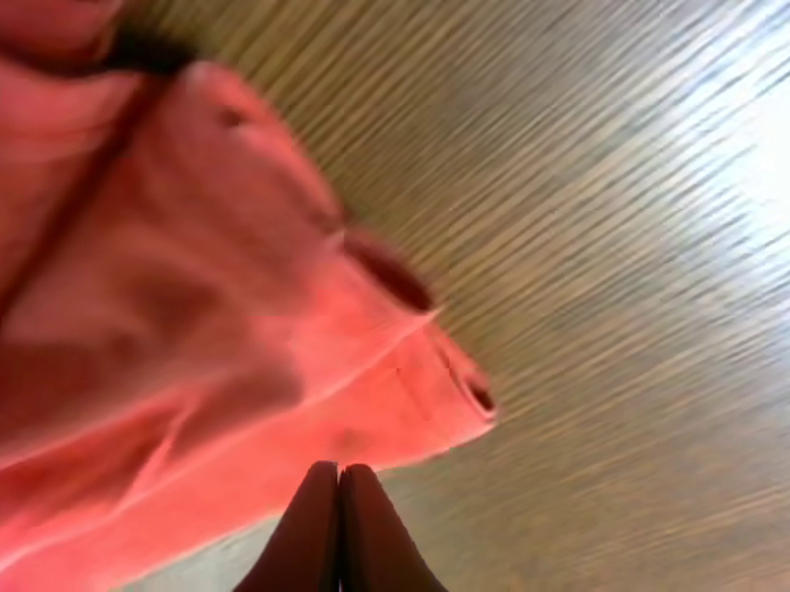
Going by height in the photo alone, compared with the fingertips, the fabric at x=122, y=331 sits higher.
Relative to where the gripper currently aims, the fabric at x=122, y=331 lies 45 mm left and 18 mm up.
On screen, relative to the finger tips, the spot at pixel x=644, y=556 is lower.
